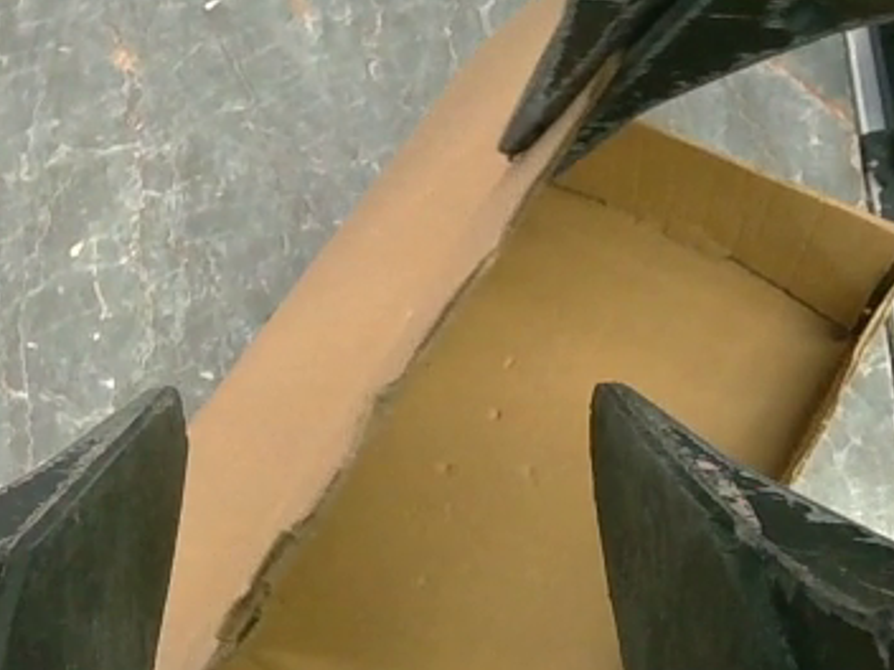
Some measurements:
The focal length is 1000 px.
distance gripper fingertips→the box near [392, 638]? I need it in metres. Round it. 0.25 m
